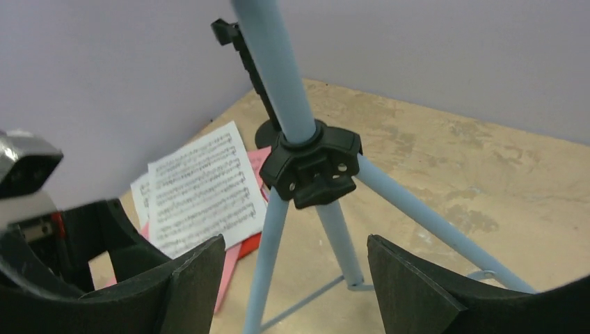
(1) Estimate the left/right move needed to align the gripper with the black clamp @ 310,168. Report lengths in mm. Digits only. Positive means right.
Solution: 9
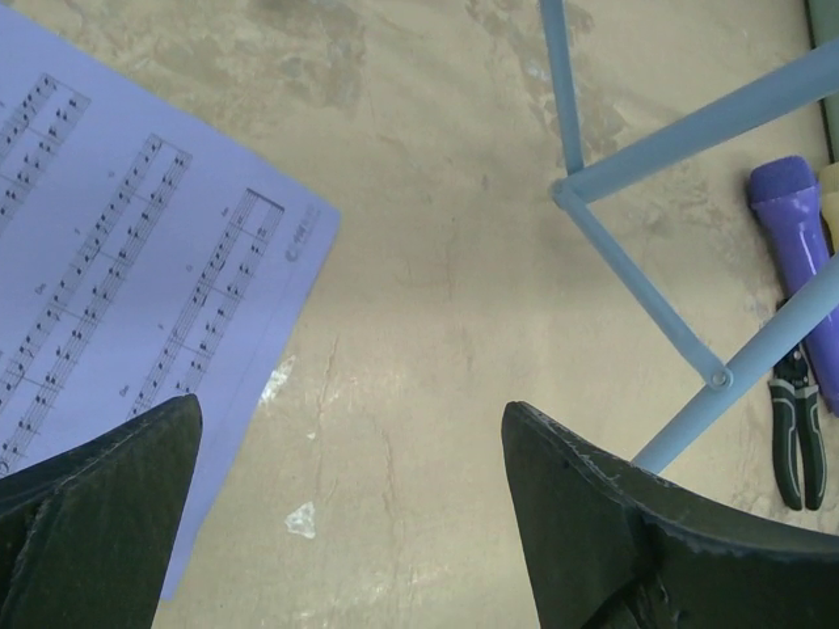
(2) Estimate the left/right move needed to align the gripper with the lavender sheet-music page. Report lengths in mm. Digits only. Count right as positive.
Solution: -132
